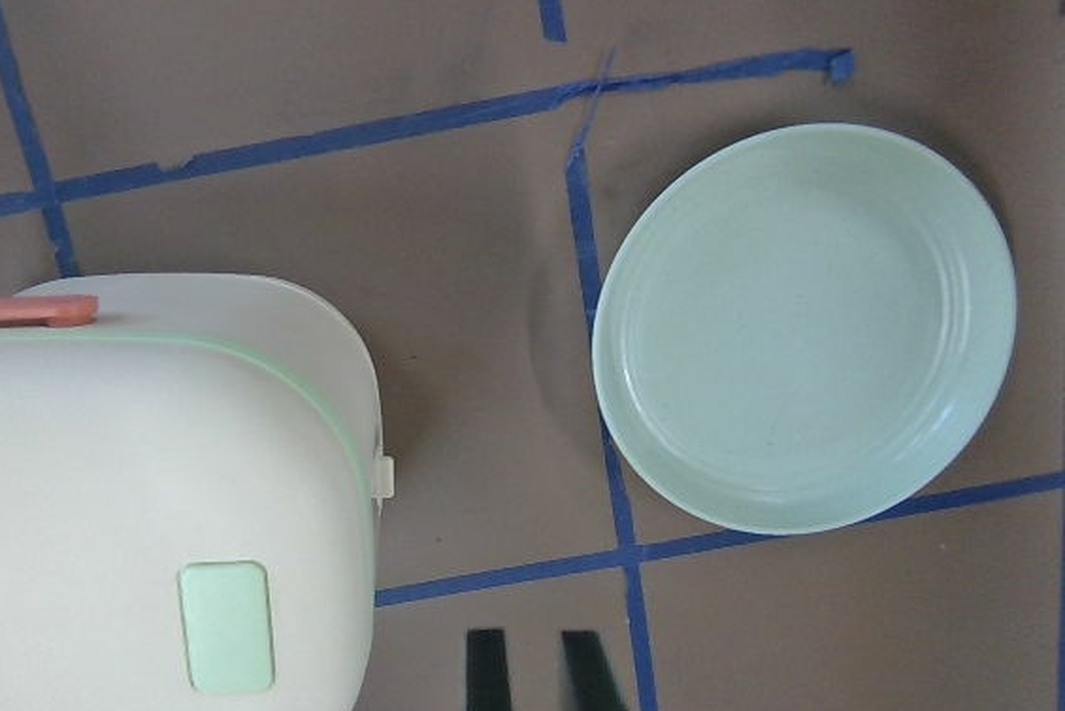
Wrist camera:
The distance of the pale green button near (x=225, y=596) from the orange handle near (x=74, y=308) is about 10 centimeters.
